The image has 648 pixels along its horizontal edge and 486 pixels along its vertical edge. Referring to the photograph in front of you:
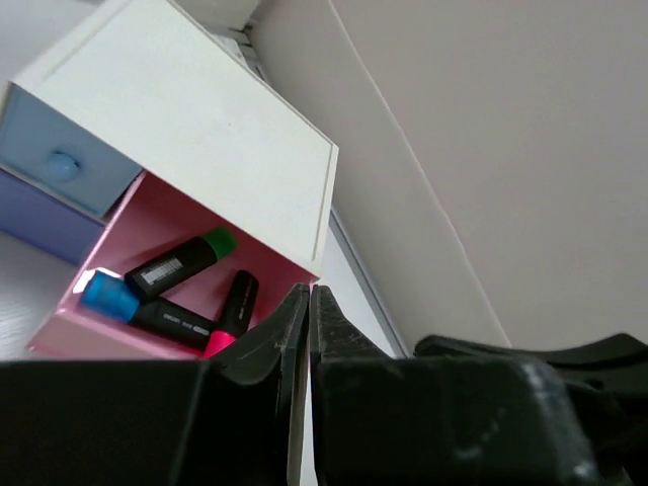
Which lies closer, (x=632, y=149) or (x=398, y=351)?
(x=632, y=149)

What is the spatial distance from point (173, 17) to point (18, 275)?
24.0 centimetres

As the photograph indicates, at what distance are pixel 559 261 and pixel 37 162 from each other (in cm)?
57.2

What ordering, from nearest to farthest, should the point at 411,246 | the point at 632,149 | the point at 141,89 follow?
1. the point at 141,89
2. the point at 632,149
3. the point at 411,246

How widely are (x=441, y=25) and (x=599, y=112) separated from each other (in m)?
0.23

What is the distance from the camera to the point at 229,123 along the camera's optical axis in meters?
0.31

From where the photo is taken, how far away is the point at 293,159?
1.173ft

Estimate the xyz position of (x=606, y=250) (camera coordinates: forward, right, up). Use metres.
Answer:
(0.492, 0.351, -0.002)

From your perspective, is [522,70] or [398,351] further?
[398,351]

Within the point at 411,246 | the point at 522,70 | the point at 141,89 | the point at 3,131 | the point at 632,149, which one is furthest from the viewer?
the point at 411,246

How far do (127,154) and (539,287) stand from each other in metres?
0.53

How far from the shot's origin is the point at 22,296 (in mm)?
306

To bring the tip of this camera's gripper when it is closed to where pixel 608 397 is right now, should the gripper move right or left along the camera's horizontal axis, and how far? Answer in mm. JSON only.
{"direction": "right", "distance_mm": 134}

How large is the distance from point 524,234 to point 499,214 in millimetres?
43

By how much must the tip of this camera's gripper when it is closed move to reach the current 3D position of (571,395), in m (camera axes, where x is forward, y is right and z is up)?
(0.033, 0.120, -0.052)

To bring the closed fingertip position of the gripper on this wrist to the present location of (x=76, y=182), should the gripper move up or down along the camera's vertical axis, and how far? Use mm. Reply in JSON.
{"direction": "up", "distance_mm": 60}

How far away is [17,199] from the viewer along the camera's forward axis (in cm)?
27.7

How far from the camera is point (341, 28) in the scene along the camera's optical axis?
61.3 centimetres

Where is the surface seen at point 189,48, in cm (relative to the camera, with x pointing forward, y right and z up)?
(31.5, -11.0, 16.1)

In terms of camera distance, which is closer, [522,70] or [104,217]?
[104,217]

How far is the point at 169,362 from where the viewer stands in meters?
0.04

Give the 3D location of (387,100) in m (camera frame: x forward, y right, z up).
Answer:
(0.601, 0.092, 0.225)

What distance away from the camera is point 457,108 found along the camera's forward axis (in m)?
0.55

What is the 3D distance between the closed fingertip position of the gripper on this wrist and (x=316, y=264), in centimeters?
17.1

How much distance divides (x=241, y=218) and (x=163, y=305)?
0.272ft

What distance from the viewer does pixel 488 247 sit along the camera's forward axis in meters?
0.57

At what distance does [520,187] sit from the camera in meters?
0.53
